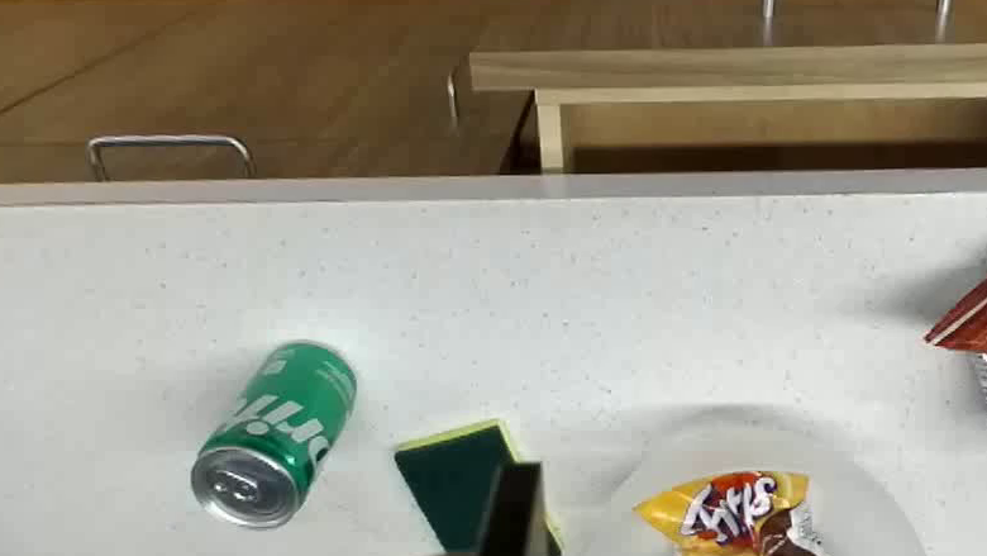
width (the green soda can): 50 mm.
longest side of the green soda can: 109 mm.
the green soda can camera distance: 453 mm.
